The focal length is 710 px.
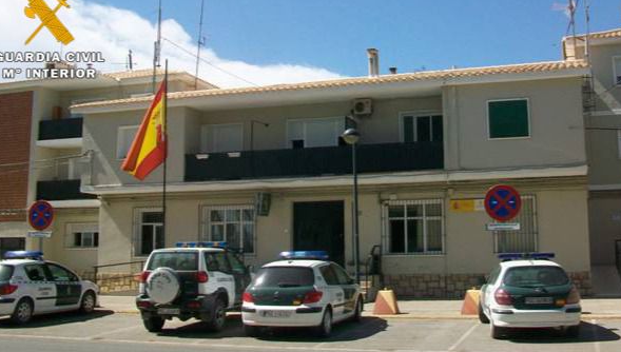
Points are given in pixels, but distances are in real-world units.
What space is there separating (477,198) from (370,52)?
9002 millimetres

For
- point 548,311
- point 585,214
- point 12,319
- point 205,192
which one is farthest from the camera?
point 205,192

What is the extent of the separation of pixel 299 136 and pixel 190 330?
10.5m

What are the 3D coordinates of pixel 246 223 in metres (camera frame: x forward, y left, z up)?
(24.20, 2.19, -1.63)

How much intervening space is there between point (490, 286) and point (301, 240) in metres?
10.4

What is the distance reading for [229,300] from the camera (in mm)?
15970

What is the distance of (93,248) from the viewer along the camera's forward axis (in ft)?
102

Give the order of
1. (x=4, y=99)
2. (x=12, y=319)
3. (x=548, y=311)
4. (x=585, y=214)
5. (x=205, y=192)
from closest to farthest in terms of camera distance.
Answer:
(x=548, y=311) < (x=12, y=319) < (x=585, y=214) < (x=205, y=192) < (x=4, y=99)

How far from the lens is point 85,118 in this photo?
86.4 ft

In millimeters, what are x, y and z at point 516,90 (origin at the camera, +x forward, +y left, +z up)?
(21213, -6090, 2548)

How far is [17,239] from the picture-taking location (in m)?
32.4

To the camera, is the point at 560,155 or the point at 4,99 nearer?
the point at 560,155

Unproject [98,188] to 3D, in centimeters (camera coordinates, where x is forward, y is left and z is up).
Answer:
(2547, 762, -44)

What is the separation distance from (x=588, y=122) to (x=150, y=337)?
2012 centimetres

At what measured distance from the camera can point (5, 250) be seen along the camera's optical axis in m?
32.8

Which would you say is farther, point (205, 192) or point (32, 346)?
point (205, 192)

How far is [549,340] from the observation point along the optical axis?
13.1m

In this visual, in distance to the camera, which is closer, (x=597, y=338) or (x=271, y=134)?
(x=597, y=338)

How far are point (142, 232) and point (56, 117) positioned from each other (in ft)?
35.4

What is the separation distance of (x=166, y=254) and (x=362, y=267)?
820 centimetres

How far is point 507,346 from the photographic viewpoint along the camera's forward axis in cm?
1260

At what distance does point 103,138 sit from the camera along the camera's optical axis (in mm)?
25929

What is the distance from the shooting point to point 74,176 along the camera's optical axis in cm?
3255
